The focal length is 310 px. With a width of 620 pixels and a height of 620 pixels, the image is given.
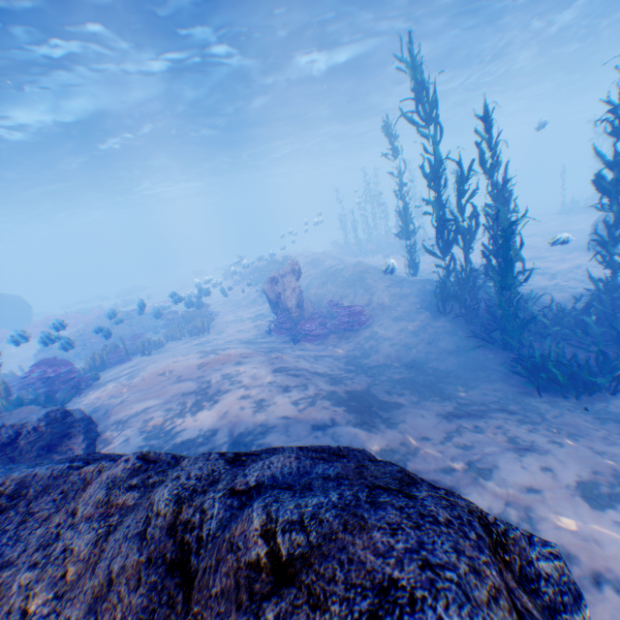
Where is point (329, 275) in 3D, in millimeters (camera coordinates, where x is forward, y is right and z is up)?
(15438, 989, 1713)

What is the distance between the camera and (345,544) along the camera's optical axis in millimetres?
837

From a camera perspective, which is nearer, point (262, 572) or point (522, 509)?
point (262, 572)

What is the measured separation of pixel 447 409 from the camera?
5.62 m

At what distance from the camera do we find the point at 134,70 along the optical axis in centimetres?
1445

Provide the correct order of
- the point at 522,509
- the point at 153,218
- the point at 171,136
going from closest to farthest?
the point at 522,509
the point at 171,136
the point at 153,218

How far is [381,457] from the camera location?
4250 millimetres

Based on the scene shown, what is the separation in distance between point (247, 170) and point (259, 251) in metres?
29.0

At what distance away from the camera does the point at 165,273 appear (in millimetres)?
67250

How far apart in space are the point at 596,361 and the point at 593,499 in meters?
4.69

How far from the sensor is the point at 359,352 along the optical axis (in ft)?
33.0

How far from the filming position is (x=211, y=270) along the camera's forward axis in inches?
1886

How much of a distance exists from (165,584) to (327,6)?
1820 centimetres

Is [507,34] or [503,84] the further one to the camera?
[503,84]

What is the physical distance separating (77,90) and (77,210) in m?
37.5

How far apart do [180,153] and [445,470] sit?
32.8 metres

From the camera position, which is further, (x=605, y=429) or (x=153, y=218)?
(x=153, y=218)

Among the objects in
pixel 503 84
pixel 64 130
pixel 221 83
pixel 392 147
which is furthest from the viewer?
pixel 503 84

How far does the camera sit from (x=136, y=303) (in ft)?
103

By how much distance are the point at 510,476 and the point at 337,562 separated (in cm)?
418

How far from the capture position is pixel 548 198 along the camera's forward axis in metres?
46.6

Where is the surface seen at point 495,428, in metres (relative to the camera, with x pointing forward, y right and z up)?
(4.89, 2.92, -1.87)

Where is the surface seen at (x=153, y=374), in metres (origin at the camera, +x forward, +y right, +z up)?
(7.85, -3.96, -1.63)
